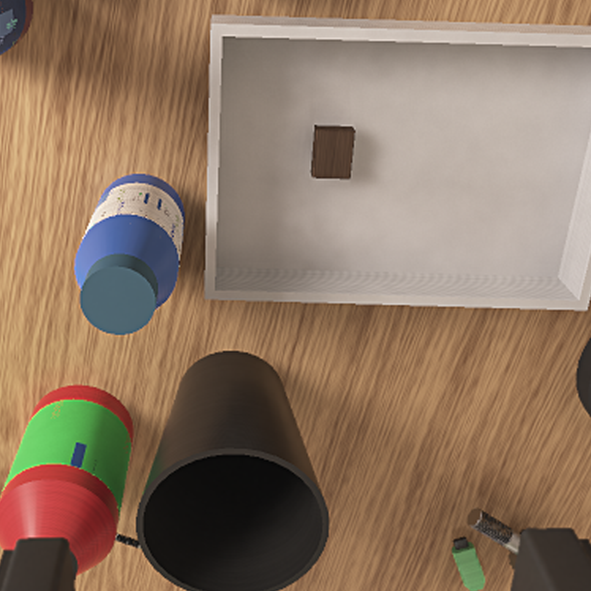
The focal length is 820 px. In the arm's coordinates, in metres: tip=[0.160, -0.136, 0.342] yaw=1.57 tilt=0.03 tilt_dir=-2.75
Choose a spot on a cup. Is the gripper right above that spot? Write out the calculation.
Cup: pixel (231, 498)
Spot straight below the gripper: (248, 130)
Gap right in the image ≈ -0.010 m
Gap up in the image ≈ -0.184 m
Image right, in the arm's axes = (cos(yaw), sin(yaw)) = (cos(1.57), sin(1.57)) = (0.001, 1.000)
Image up, in the arm's axes = (-sin(yaw), cos(yaw)) = (-1.000, 0.001)
Move = gap right × image right + gap up × image up = -0.010 × (0.001, 1.000) + (-0.184) × (-1.000, 0.001) = (0.184, -0.010) m
New position = tip + move = (0.160, -0.136) + (0.184, -0.010) = (0.344, -0.146) m
Length of the move = √(0.184² + (-0.010)²) = 0.184 m
Lined up (within 0.02 m)? 0.184 ≥ 0.02, so no
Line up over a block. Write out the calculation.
Block: pixel (332, 152)
Spot straight below the gripper: (248, 130)
Gap right in the image ≈ 0.039 m
Gap up in the image ≈ -0.009 m
Image right, in the arm's axes = (cos(yaw), sin(yaw)) = (cos(1.57), sin(1.57)) = (0.001, 1.000)
Image up, in the arm's axes = (-sin(yaw), cos(yaw)) = (-1.000, 0.001)
Move = gap right × image right + gap up × image up = 0.039 × (0.001, 1.000) + (-0.009) × (-1.000, 0.001) = (0.009, 0.039) m
New position = tip + move = (0.160, -0.136) + (0.009, 0.039) = (0.169, -0.097) m
Length of the move = √(0.009² + 0.039²) = 0.040 m
Lined up before moving (within 0.02 m)? 0.040 ≥ 0.02, so no
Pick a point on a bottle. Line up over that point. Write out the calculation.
Bottle: pixel (130, 253)
Spot straight below the gripper: (248, 130)
Gap right in the image ≈ -0.050 m
Gap up in the image ≈ -0.030 m
Image right, in the arm's axes = (cos(yaw), sin(yaw)) = (cos(1.57), sin(1.57)) = (0.001, 1.000)
Image up, in the arm's axes = (-sin(yaw), cos(yaw)) = (-1.000, 0.001)
Move = gap right × image right + gap up × image up = -0.050 × (0.001, 1.000) + (-0.030) × (-1.000, 0.001) = (0.030, -0.050) m
New position = tip + move = (0.160, -0.136) + (0.030, -0.050) = (0.190, -0.186) m
Length of the move = √(0.030² + (-0.050)²) = 0.058 m
Lined up before moving (within 0.02 m)? 0.058 ≥ 0.02, so no
